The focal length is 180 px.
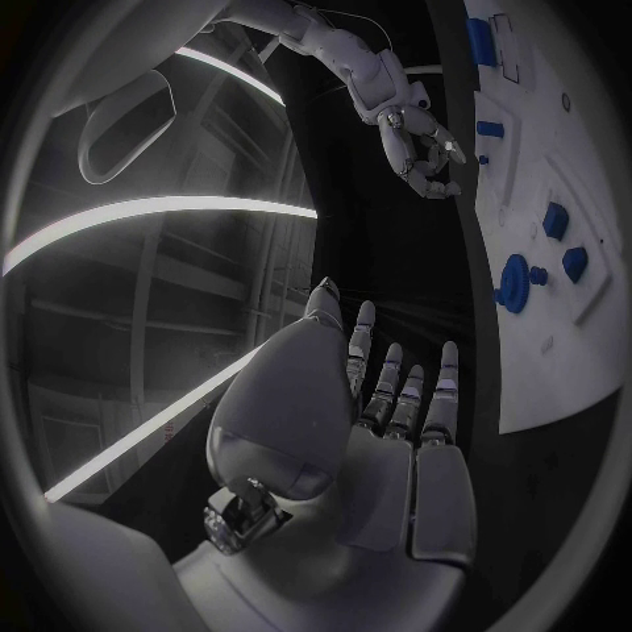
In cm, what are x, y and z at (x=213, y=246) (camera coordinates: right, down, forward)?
(-128.4, -68.5, 191.5)

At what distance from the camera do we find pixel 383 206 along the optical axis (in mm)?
1207

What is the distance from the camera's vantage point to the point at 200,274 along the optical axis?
1.746 m

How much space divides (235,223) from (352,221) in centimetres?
160.3

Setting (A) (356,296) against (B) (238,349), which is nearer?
(A) (356,296)

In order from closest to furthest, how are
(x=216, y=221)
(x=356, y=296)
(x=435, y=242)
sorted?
(x=435, y=242) → (x=356, y=296) → (x=216, y=221)

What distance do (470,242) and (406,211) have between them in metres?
0.955

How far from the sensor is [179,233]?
5.086 feet

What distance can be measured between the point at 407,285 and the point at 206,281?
6.667 ft

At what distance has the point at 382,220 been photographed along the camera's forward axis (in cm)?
122.2

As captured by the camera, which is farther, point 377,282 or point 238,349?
point 238,349

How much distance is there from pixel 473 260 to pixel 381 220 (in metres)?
1.046

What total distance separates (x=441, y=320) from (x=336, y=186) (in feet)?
3.640

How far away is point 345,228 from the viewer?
142.4cm

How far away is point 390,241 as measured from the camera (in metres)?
1.189

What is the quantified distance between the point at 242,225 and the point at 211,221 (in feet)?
1.509

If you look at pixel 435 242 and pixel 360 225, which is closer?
pixel 435 242

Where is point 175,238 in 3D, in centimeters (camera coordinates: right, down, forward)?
(-157.6, -68.5, 153.2)

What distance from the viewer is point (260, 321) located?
7.254 feet

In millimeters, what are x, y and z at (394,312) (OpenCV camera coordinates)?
(511, -19, 1135)

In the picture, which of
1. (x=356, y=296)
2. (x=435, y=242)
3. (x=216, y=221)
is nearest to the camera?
(x=435, y=242)

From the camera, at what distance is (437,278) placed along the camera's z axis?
0.987 m

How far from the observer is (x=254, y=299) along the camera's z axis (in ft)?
7.105
